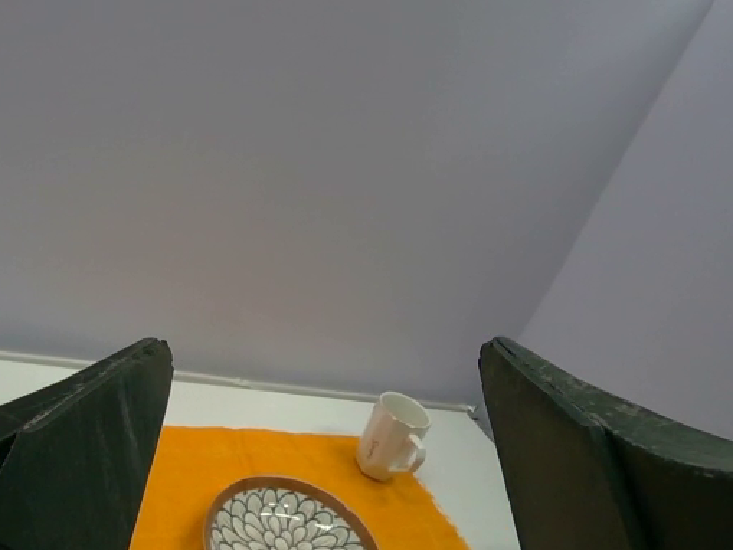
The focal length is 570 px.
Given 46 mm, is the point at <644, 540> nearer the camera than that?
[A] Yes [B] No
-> B
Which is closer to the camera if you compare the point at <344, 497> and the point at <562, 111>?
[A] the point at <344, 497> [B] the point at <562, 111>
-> A
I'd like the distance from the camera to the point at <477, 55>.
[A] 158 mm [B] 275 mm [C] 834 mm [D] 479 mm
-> C
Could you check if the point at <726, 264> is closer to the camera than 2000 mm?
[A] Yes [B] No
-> A
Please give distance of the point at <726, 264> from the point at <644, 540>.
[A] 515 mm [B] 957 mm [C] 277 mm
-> B
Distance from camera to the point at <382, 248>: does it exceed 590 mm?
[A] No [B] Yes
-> B
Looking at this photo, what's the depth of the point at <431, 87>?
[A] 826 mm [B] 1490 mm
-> A
